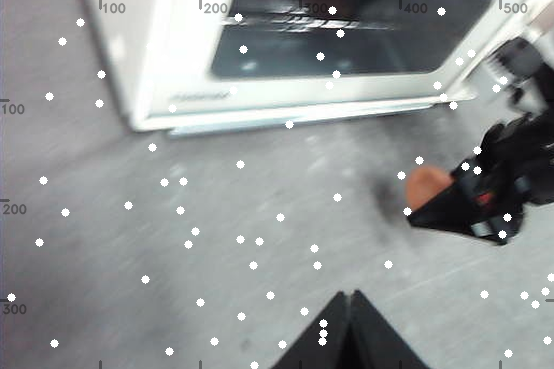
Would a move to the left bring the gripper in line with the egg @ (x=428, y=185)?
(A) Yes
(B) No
(B)
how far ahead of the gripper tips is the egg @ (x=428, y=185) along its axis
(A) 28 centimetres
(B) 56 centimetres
(A)
